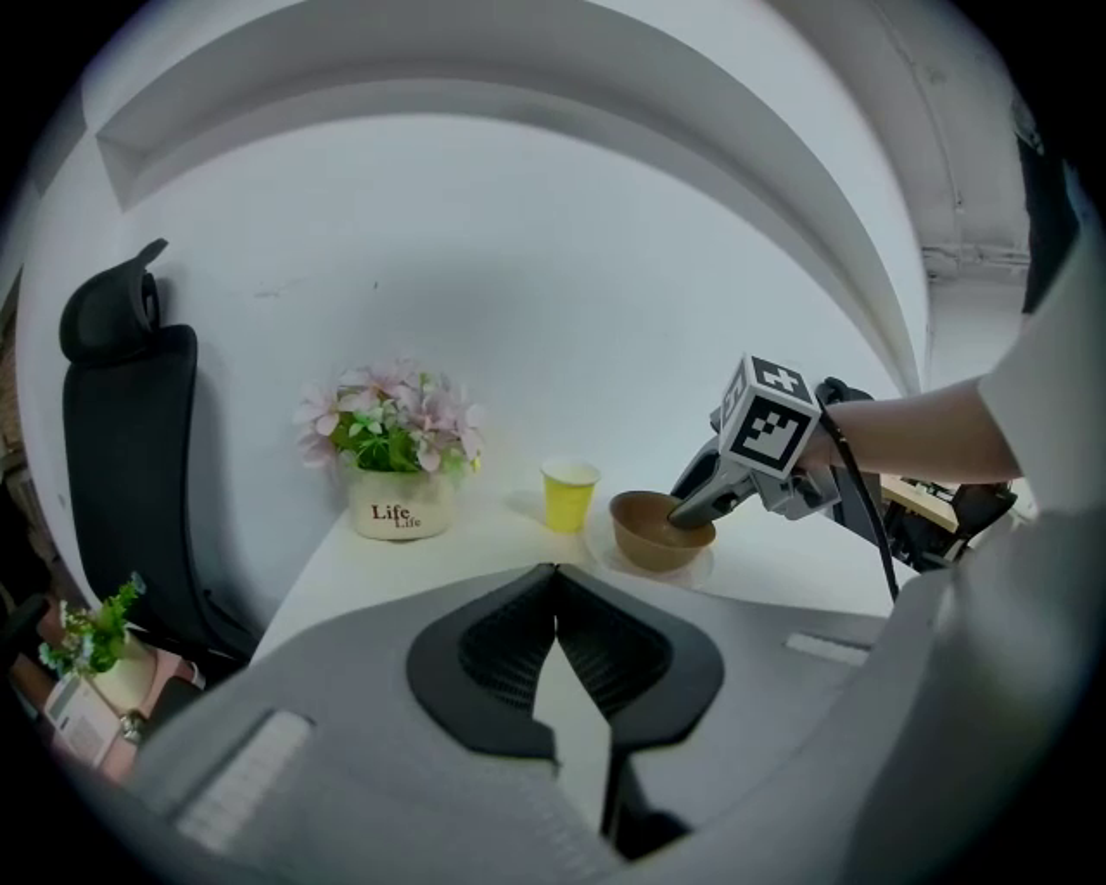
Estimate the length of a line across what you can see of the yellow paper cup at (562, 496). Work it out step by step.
True size ~ 5.5 cm
Endpoints: (545, 496), (591, 496)
Size in pixels = 591 - 545 = 46 px
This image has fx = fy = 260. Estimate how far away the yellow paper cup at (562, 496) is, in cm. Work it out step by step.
Distance from the camera = focal length * true size / size in pixels = 260 * 5.5 / 46 = 31.1 cm
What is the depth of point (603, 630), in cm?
7.4
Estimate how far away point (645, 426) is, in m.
0.443
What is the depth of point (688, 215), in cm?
34.7
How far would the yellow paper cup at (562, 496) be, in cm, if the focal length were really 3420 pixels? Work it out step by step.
Distance from the camera = focal length * true size / size in pixels = 3420 * 5.5 / 46 = 408.9 cm
